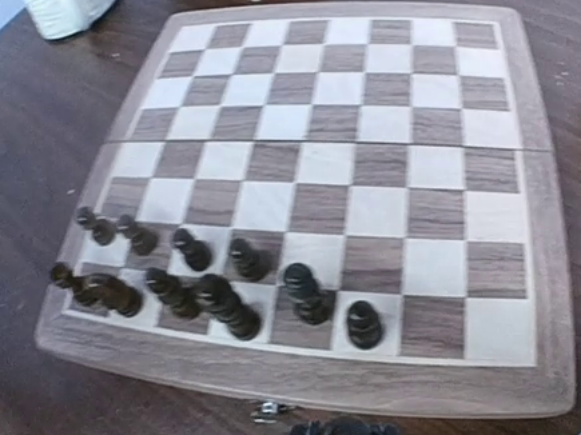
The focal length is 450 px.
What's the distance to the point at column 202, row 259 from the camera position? 0.232 m.
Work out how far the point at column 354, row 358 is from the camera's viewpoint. 0.198 m.
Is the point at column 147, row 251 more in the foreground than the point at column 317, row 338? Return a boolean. False
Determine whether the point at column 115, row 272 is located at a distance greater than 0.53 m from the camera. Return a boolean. False
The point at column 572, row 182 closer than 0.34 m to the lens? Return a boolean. True
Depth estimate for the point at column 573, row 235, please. 0.226 m.
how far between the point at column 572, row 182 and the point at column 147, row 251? 0.256 m.
